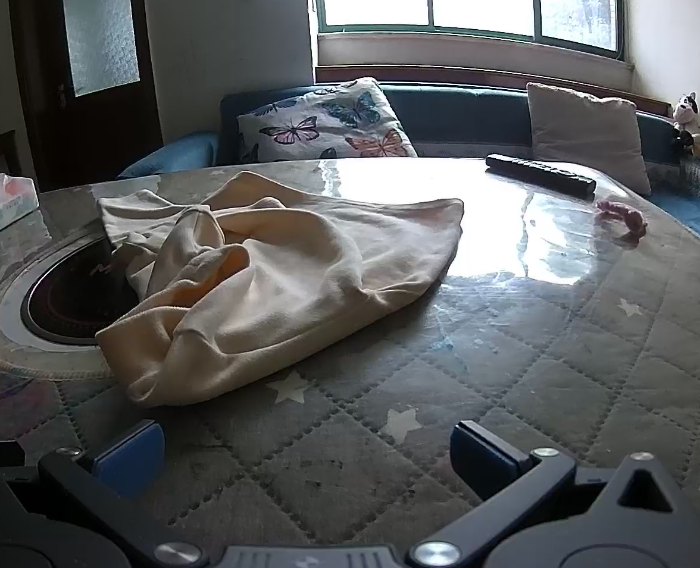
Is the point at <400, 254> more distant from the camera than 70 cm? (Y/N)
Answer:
N.
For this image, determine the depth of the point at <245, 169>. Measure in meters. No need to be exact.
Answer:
Maybe 0.64 m.
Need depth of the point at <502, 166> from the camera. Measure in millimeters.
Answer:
About 598 mm from the camera.
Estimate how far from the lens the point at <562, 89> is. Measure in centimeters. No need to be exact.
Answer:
Somewhere near 170 cm.
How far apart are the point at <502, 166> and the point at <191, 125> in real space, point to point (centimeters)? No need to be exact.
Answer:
It comes to 179 cm.
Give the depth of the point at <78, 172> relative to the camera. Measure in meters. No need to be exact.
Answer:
The point at <78, 172> sits about 2.19 m away.
